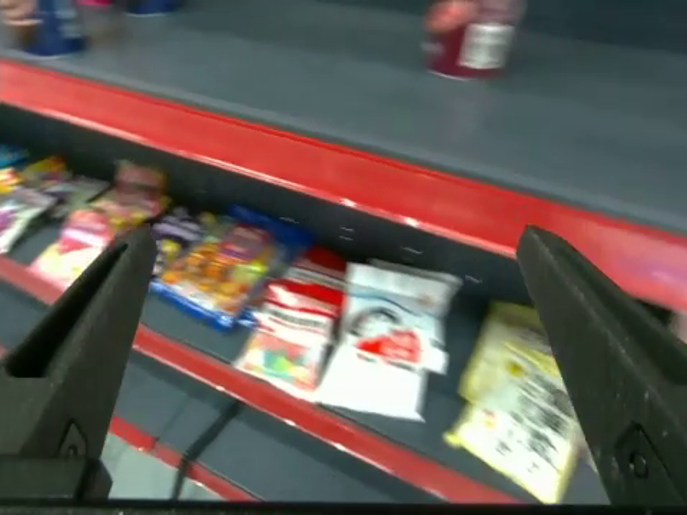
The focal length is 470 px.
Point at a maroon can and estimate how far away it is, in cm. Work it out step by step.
Position in the image: (473, 26)
Opposite edges: (430, 39), (513, 39)
Size in the image = 513 - 430 = 83 px
True size ~ 6.7 cm
Depth = focal length * true size / size in the image = 470 * 6.7 / 83 = 37.9 cm
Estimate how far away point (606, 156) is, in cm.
32.4
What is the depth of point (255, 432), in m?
1.03
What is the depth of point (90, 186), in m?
1.00
